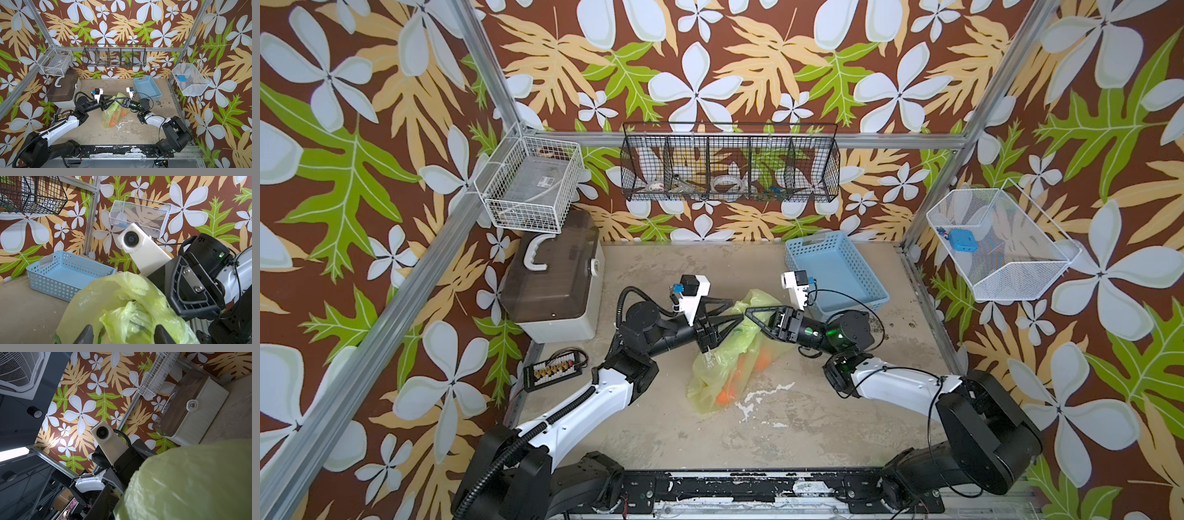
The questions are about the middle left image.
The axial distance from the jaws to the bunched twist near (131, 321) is 1.0 cm.
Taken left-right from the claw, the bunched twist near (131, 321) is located 0.7 cm right.
